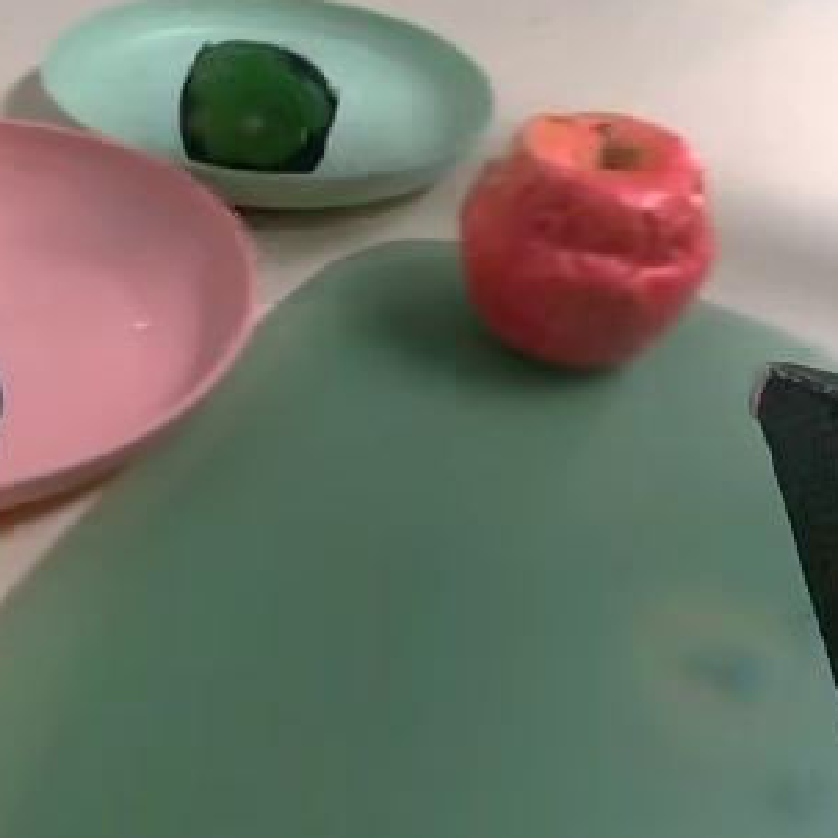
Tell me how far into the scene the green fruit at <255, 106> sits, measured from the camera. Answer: 0.383 m.
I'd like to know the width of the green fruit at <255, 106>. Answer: 0.056 m.
